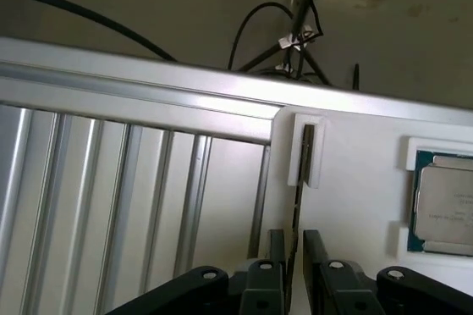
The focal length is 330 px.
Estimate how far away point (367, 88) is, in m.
1.05
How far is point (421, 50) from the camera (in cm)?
107.0
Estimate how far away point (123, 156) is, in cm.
18.9
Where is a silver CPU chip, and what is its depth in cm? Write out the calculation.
Pixel: (458, 201)
Edges: (452, 247), (461, 169)
Size in the image = √((461 - 452)² + (247 - 169)²) = 79 px
Physical size ≈ 4.0 cm
Distance from the camera = focal length × physical size / size in the image = 330 × 4.0 / 79 = 16.7 cm
